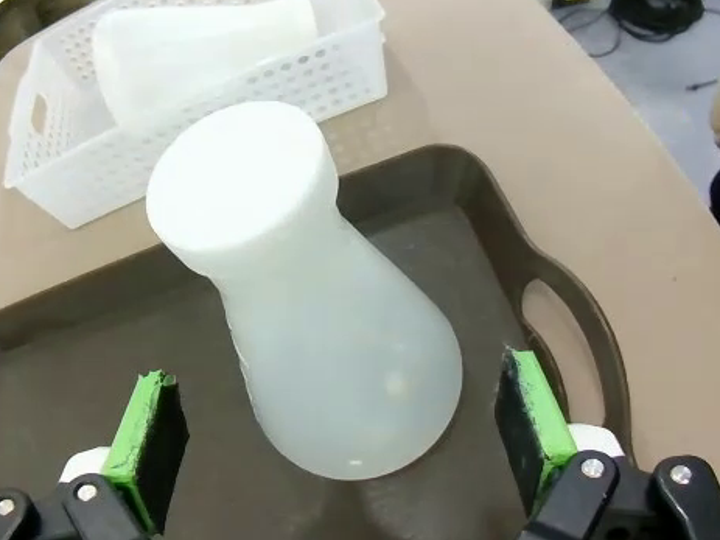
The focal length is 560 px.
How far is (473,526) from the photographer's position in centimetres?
24.4

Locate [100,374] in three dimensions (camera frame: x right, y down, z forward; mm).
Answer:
(-164, 68, 328)

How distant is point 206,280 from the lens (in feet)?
1.137

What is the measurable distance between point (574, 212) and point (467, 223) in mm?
67

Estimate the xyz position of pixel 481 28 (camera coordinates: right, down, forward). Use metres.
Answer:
(0.101, -0.195, 0.425)

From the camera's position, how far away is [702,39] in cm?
154.5

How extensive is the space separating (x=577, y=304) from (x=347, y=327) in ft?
0.430

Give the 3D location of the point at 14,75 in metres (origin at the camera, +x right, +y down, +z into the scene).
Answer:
(-0.429, -0.240, 0.582)

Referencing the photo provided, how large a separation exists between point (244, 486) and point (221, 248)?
189 millimetres

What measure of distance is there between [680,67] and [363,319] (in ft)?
5.862

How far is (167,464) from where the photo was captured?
4.71 inches

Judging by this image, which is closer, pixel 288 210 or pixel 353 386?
pixel 288 210

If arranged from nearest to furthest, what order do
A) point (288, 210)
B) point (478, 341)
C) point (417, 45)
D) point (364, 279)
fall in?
point (288, 210), point (364, 279), point (478, 341), point (417, 45)

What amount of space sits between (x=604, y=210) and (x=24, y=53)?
698 millimetres

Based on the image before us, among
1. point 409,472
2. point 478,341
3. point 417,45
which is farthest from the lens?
point 417,45

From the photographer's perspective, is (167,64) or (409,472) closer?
(409,472)

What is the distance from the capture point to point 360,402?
203mm

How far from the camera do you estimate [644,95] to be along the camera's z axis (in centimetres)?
147.3

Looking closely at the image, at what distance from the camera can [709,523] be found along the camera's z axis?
0.238ft

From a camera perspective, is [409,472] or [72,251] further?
[72,251]

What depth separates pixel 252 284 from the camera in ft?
0.478

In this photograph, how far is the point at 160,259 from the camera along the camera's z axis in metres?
0.335

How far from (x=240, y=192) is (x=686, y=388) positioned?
0.809 feet
